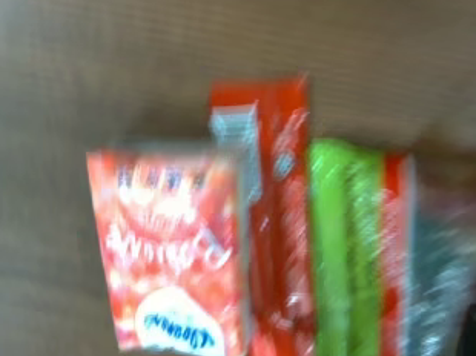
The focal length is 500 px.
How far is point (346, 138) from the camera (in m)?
0.19
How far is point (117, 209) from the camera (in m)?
0.16
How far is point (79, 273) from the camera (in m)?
0.20
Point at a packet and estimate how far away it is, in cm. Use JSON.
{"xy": [165, 192], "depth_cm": 15.8}
